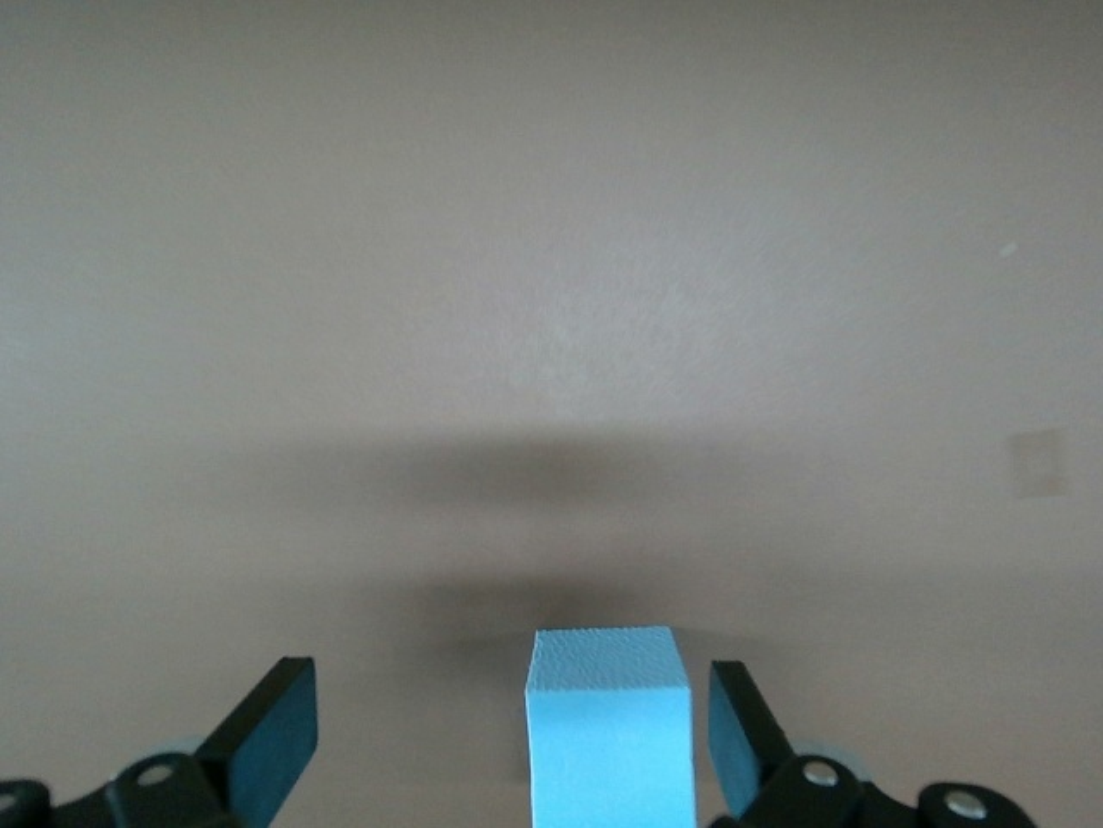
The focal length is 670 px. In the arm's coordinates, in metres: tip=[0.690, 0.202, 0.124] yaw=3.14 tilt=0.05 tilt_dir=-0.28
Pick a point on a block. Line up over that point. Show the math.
Block: pixel (607, 725)
Where the gripper would land: (547, 539)
Gap right in the image ~ 0.024 m
Gap up in the image ~ -0.052 m
Image right, in the arm's axes = (cos(yaw), sin(yaw)) = (cos(3.14), sin(3.14)) = (-1.000, 0.002)
Image up, in the arm's axes = (-sin(yaw), cos(yaw)) = (-0.002, -1.000)
Move = gap right * image right + gap up * image up = 0.024 * (-1.000, 0.002) + (-0.052) * (-0.002, -1.000) = (-0.024, 0.052) m
Target = tip + move = (0.690, 0.202) + (-0.024, 0.052) = (0.666, 0.254) m
Length of the move = sqrt((-0.024)**2 + 0.052**2) = 0.057 m
Lined up already (within 0.02 m)? 0.057 >= 0.02, so no
